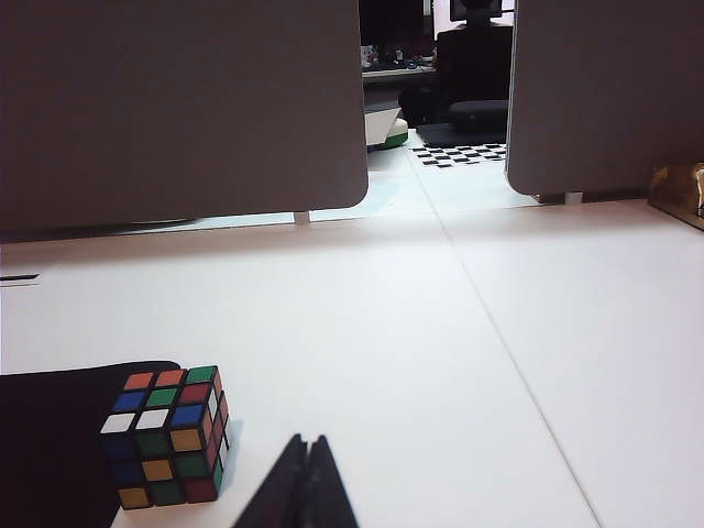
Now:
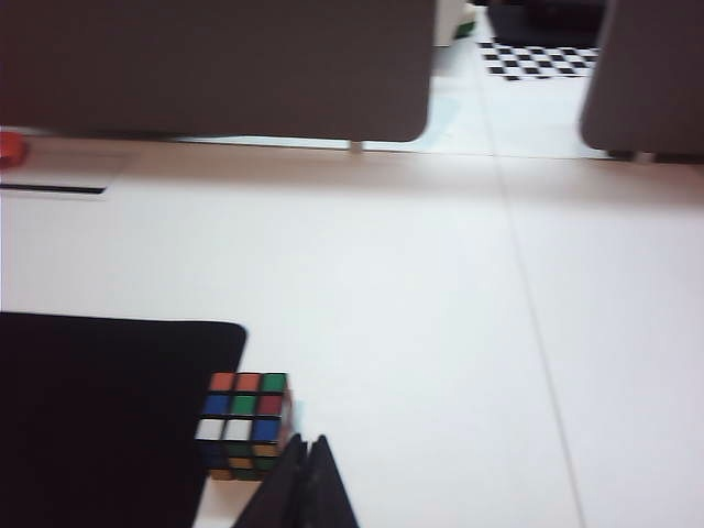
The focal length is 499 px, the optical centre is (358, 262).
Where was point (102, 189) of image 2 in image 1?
[35, 275]
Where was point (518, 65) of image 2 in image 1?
[449, 158]
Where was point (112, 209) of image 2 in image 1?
[45, 290]
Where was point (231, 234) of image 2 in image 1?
[171, 293]
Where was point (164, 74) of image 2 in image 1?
[108, 164]
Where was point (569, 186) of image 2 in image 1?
[509, 225]
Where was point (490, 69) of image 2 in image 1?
[424, 162]
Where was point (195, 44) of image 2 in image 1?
[138, 132]
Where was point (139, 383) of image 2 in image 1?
[48, 425]
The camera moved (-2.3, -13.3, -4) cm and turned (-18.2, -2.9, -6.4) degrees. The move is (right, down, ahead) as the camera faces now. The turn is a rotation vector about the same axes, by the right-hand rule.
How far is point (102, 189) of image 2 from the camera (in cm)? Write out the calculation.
Match in image 1: (35, 275)
Lens distortion: small
With the camera's turn undone = (35, 275) rotated by (18.2, 2.9, 6.4) degrees = (63, 78)
Shift in y = 78 - 189 = -111 px
Pixels from centre = 78 - 262 = -184 px
Depth = (focal length · move down - pixels from centre · move ahead) / shift = (499 · (-13.3) - (-184) · (-4)) / (-111) = (-6636.7 - 736) / (-111) = -7372.7 / (-111) = 66.4 cm
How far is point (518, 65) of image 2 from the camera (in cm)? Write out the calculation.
Match in image 1: (449, 158)
Lens distortion: small
With the camera's turn undone = (449, 158) rotated by (18.2, 2.9, 6.4) degrees = (511, -13)
Shift in y = -13 - 65 = -78 px
Pixels from centre = -13 - 262 = -275 px
Depth = (focal length · move down - pixels from centre · move ahead) / shift = (499 · (-13.3) - (-275) · (-4)) / (-78) = (-6636.7 - 1100) / (-78) = -7736.7 / (-78) = 99.2 cm
